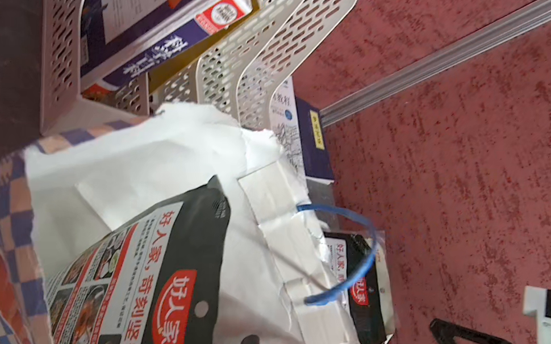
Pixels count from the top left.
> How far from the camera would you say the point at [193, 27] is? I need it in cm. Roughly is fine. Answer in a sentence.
From the lens, the point at [193, 27] is about 37 centimetres away.
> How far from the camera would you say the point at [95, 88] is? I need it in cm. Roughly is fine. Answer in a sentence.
From the lens, the point at [95, 88] is about 42 centimetres away.
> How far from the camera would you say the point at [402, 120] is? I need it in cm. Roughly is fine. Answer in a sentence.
From the lens, the point at [402, 120] is about 93 centimetres away.
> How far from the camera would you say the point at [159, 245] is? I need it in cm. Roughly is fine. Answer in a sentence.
From the lens, the point at [159, 245] is about 26 centimetres away.
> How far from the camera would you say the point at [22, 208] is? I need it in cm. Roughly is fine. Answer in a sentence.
From the lens, the point at [22, 208] is about 13 centimetres away.
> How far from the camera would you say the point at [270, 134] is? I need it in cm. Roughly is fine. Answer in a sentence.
From the lens, the point at [270, 134] is about 29 centimetres away.
